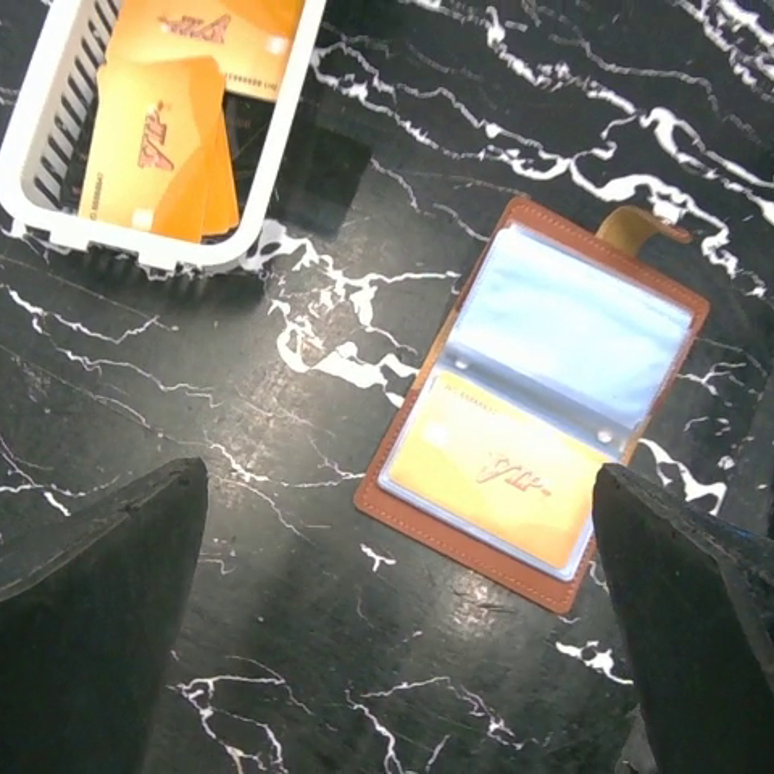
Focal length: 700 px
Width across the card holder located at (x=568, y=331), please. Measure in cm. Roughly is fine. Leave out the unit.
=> 10
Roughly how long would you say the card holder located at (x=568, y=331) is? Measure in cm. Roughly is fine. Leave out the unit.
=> 18
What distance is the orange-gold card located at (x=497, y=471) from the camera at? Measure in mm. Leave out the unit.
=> 303
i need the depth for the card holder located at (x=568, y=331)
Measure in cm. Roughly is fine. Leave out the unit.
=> 31
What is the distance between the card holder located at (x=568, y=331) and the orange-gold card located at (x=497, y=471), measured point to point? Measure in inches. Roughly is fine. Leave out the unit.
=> 3
